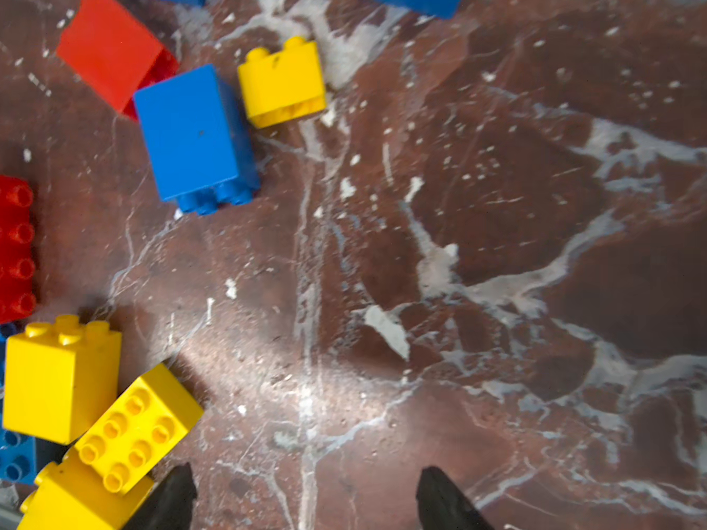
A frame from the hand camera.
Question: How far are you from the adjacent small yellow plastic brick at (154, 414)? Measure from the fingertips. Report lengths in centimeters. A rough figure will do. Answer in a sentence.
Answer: The distance separating the adjacent small yellow plastic brick at (154, 414) from the fingertips is 9 cm.

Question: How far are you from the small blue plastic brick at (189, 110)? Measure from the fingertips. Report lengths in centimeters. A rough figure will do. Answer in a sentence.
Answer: The distance separating the small blue plastic brick at (189, 110) from the fingertips is 12 cm.

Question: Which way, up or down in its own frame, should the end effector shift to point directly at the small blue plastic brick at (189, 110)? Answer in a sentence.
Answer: For pointing at the small blue plastic brick at (189, 110), the required vertical shift in the gripper's frame is up.

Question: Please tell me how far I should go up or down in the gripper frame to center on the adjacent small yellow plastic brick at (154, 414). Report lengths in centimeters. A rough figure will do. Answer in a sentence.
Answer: The TCP, moving up or down in gripper coordinates to center on the adjacent small yellow plastic brick at (154, 414), needs to go 3 cm down.

